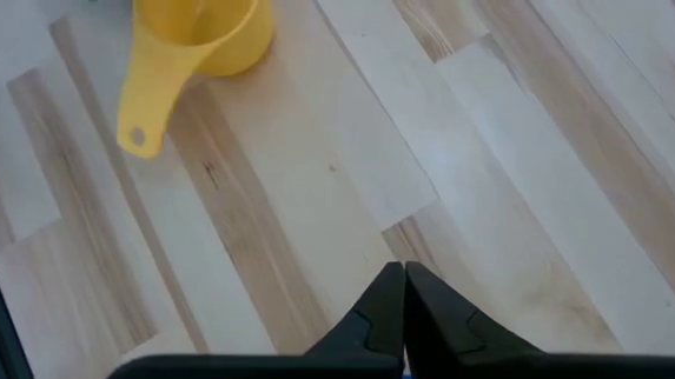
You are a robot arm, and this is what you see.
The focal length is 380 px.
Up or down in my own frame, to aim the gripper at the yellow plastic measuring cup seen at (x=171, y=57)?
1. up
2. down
1
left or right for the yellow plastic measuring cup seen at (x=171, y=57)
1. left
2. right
1
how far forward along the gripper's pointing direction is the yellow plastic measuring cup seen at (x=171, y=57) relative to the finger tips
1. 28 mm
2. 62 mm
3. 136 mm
3
